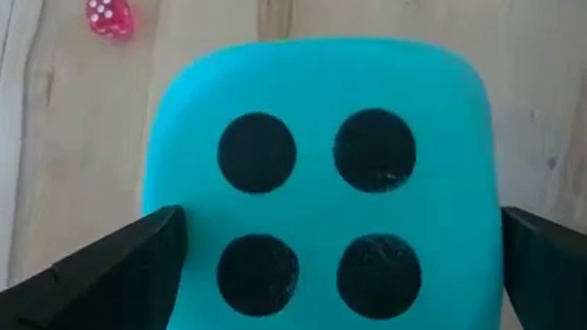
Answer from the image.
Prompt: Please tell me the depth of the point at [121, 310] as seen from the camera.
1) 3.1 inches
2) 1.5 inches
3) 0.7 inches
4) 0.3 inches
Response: 1)

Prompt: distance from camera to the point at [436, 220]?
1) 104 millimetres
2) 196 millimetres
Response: 1)

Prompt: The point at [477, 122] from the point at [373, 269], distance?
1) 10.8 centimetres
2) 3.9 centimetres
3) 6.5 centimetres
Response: 2)

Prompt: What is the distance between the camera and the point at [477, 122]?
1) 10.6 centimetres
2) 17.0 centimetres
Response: 1)

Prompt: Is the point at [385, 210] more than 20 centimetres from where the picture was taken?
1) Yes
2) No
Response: 2)

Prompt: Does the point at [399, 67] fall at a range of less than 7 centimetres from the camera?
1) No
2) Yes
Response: 1)

